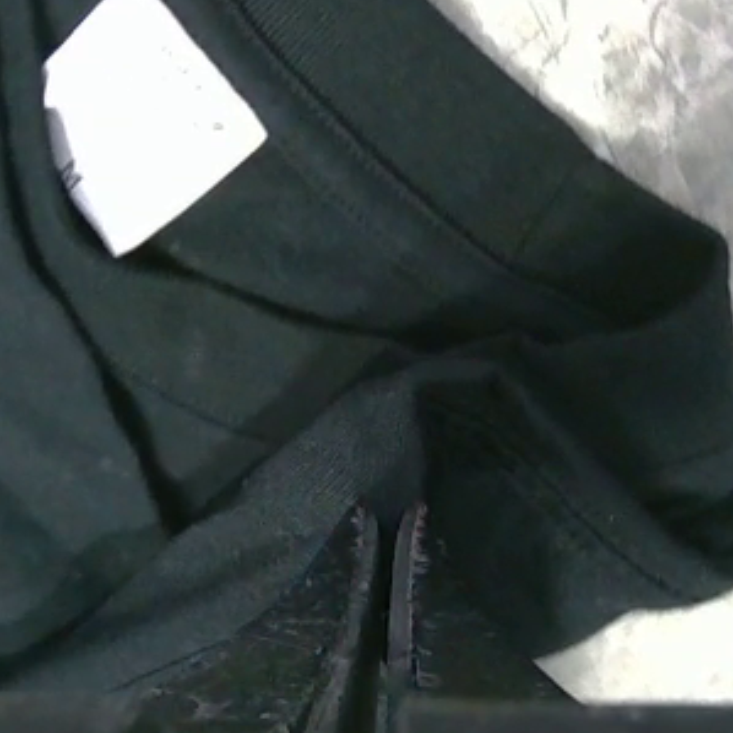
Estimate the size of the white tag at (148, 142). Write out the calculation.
Real size ≈ 3.1 cm
Endpoints: (65, 42), (197, 200)
Apparent size = √((197 − 65)² + (200 − 42)²) = 206 px
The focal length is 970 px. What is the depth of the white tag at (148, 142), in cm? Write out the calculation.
Depth = focal length × real size / apparent size = 970 × 3.1 / 206 = 14.6 cm
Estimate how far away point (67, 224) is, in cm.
16.6
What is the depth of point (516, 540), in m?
0.172
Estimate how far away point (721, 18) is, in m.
0.131
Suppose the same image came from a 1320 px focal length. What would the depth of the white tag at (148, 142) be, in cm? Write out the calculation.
Depth = focal length × real size / apparent size = 1320 × 3.1 / 206 = 19.9 cm
